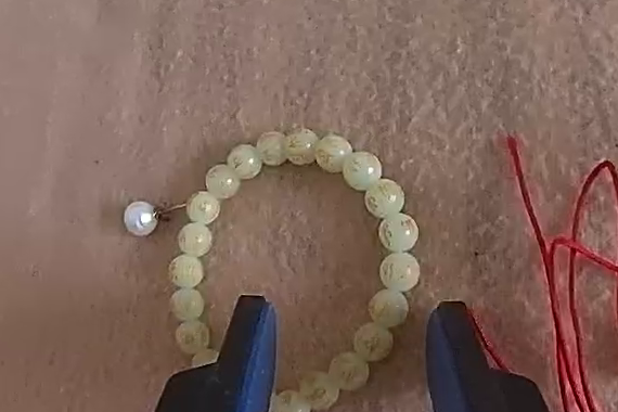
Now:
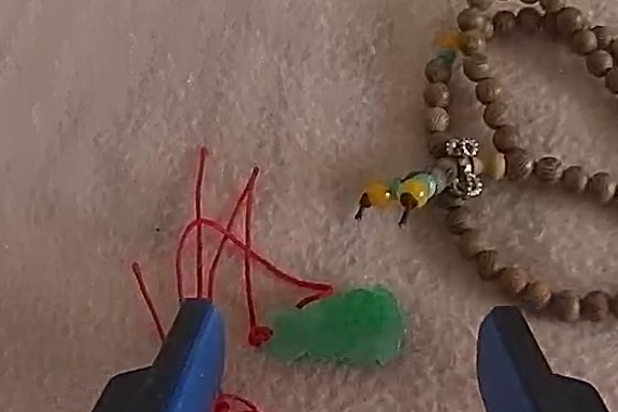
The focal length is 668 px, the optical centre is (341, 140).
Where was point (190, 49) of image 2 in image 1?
[443, 7]
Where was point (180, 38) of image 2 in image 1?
out of view
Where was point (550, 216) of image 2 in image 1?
out of view
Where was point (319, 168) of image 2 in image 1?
out of view
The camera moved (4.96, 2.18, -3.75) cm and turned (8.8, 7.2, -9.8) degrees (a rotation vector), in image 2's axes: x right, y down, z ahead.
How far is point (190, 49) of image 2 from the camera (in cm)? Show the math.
Match in image 1: (443, 7)
Lens distortion: small
Corrected for the turn = (443, 7) rotated by (-8.8, -7.2, 9.8) degrees = (369, 124)
Shift in x = 369 - 190 = 179 px
Pixels from centre = 369 - 341 = 28 px
Depth = (focal length * move right - pixels from centre * move ahead) / shift = (668 * 4.96 - 28 * (-3.75)) / 179 = (3313.28 - (-105)) / 179 = 3418.28 / 179 = 19.1 cm
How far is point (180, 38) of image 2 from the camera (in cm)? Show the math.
Match in image 1: out of view, so can't triangulate
Depth: about 18.8 cm
